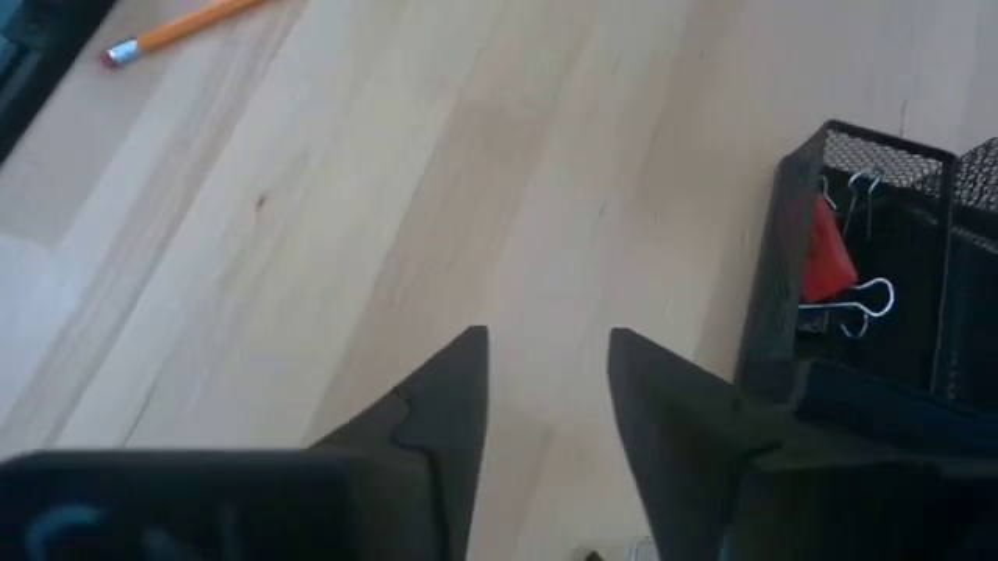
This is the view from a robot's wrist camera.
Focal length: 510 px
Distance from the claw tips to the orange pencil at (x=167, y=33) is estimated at 254 mm.
